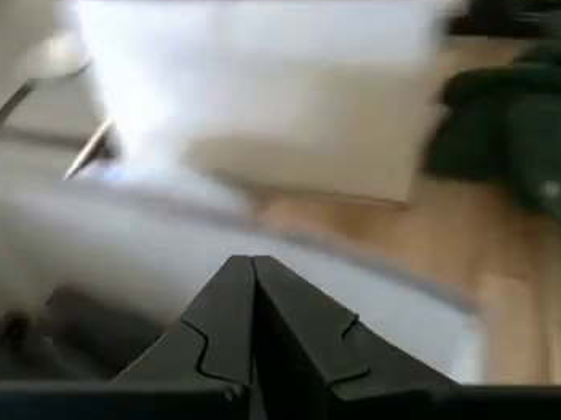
the point at (285, 281)-to-point at (198, 106) depth gap ... 357mm.
camera-nearest of the point at (475, 281) and the point at (171, 158) ... The point at (475, 281).
nearest to cam (the point at (529, 104)|the point at (382, 366)) ... The point at (382, 366).
